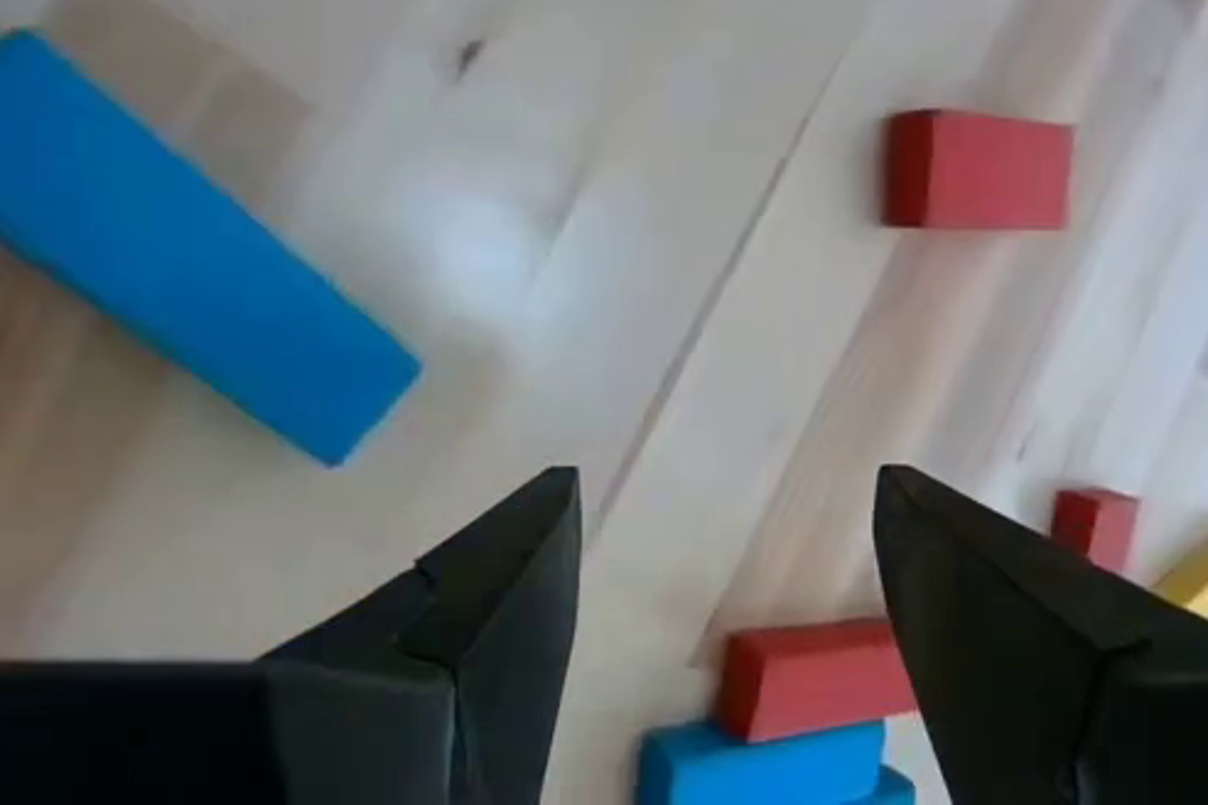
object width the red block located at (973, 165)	3 centimeters
